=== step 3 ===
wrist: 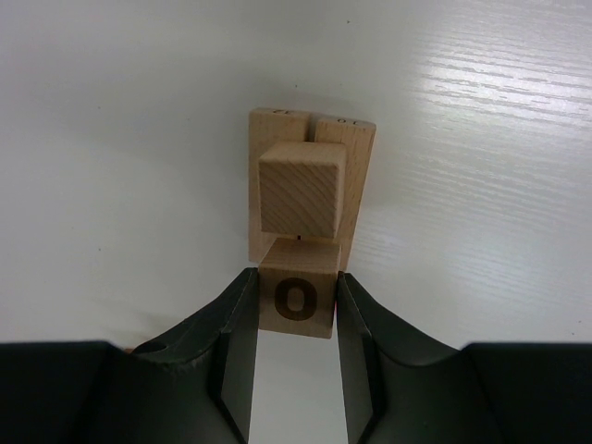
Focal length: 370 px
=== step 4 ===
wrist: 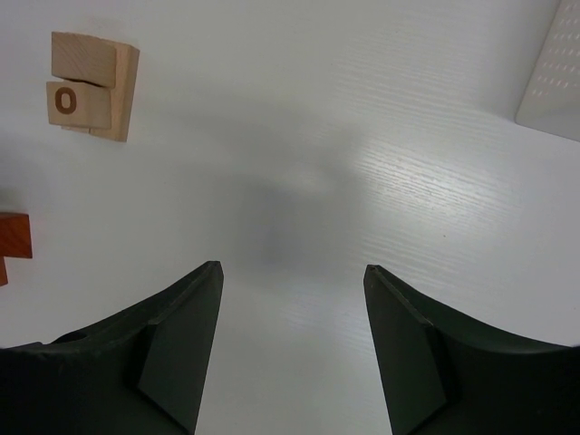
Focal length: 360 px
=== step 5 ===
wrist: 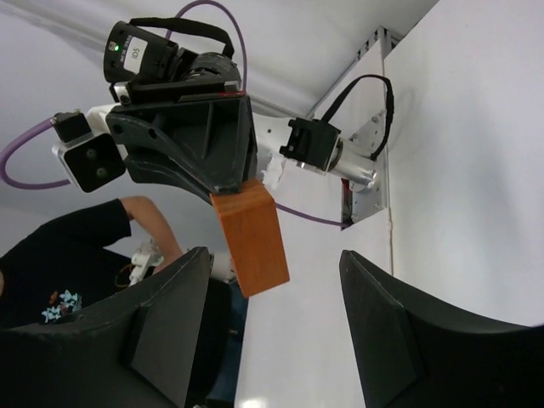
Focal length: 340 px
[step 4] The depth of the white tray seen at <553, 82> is 0.224 m.
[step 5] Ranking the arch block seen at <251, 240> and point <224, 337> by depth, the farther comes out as point <224, 337>.
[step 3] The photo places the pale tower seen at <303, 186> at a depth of 0.130 m.
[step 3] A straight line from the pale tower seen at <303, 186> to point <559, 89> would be 0.105 m long.
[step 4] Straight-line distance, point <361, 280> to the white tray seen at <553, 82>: 0.188 m.
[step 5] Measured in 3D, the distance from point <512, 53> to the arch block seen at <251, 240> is 0.424 m.
